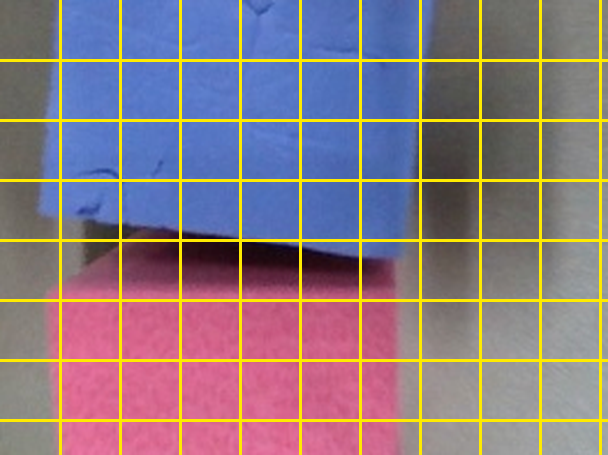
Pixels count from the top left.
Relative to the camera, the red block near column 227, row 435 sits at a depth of 15.2 cm.
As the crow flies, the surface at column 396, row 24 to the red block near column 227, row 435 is 7.3 cm.
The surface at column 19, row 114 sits 21.3 cm from the camera.
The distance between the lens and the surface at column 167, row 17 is 14.3 cm.
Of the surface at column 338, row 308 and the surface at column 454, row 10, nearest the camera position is the surface at column 338, row 308.
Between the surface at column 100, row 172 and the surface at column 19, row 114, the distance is 7.5 cm.
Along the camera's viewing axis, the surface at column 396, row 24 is 13.9 cm out.
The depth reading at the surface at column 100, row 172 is 14.9 cm.
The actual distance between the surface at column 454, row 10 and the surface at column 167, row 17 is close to 7.6 cm.
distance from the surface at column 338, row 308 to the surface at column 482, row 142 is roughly 7.1 cm
